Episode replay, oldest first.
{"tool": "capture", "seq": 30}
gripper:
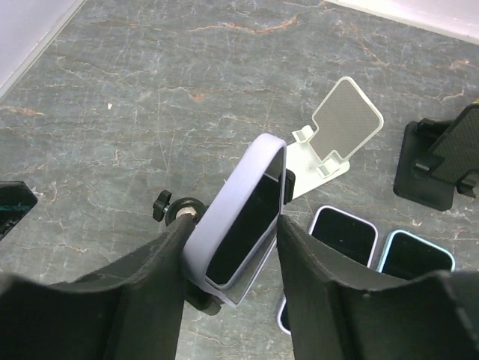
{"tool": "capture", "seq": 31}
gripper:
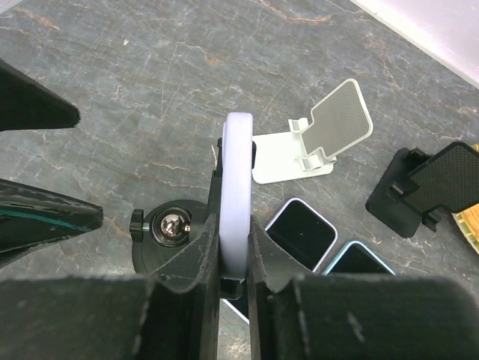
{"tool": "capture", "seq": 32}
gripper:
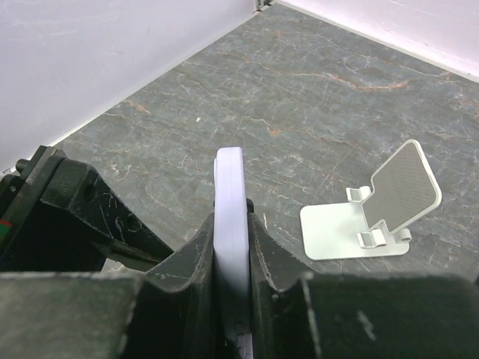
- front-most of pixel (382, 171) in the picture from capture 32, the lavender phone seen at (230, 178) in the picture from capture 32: the lavender phone seen at (230, 178) in the picture from capture 32
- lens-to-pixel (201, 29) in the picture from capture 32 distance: 639 mm
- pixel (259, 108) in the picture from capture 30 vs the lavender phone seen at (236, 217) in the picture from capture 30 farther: pixel (259, 108) in the picture from capture 30
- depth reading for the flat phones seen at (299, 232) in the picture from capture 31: 349 mm
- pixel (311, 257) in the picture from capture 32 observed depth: 325 mm
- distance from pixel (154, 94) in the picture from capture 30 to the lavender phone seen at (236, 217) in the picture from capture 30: 359 mm
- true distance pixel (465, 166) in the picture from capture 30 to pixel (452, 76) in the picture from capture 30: 207 mm
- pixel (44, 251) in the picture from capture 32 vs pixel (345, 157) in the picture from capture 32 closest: pixel (44, 251) in the picture from capture 32
